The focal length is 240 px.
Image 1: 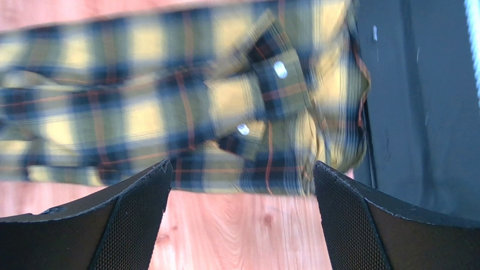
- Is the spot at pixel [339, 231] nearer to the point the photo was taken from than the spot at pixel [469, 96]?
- yes
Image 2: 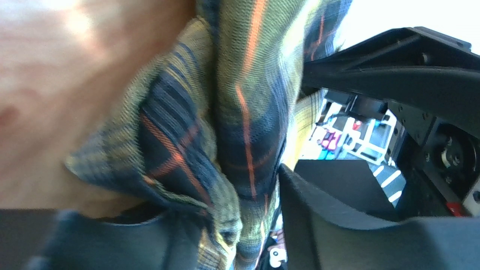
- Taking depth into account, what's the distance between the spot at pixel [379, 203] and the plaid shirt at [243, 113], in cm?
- 14.8 cm
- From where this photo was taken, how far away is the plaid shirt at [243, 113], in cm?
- 8.9 cm
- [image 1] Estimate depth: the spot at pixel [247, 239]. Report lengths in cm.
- 33.5 cm
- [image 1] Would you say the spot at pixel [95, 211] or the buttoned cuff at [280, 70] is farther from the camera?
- the buttoned cuff at [280, 70]
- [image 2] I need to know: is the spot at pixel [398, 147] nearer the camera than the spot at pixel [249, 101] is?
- no
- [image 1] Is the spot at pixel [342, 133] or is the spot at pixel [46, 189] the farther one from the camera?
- the spot at pixel [46, 189]
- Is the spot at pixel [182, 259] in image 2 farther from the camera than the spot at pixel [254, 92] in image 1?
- no
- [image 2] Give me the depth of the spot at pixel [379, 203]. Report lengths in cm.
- 18.0 cm
